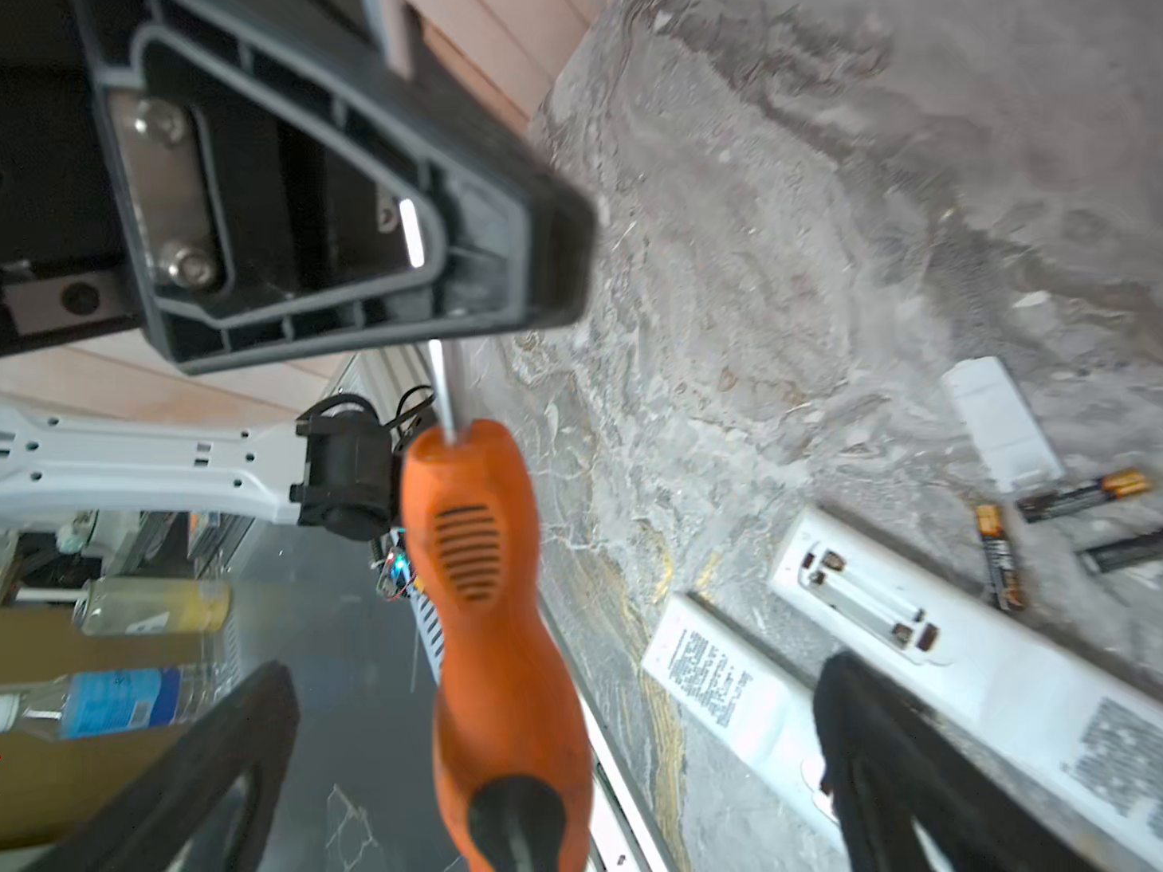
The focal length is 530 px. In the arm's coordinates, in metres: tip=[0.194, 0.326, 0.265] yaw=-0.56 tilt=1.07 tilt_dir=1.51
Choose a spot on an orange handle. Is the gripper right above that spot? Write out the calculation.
Orange handle: pixel (489, 619)
Spot straight below the gripper: (542, 689)
Error right in the image ≈ 0.000 m
Error up in the image ≈ 0.011 m
Image right, in the arm's axes = (cos(yaw), sin(yaw)) = (cos(-0.56), sin(-0.56)) = (0.847, -0.531)
Image up, in the arm's axes = (-sin(yaw), cos(yaw)) = (0.531, 0.847)
Move = error right × image right + error up × image up = 0.000 × (0.847, -0.531) + 0.011 × (0.531, 0.847) = (0.006, 0.009) m
Target = tip + move = (0.194, 0.326) + (0.006, 0.009) = (0.200, 0.335) m
Distance to move = √(0.006² + 0.009²) = 0.011 m
Lined up (within 0.02 m)? 0.011 < 0.02, so yes
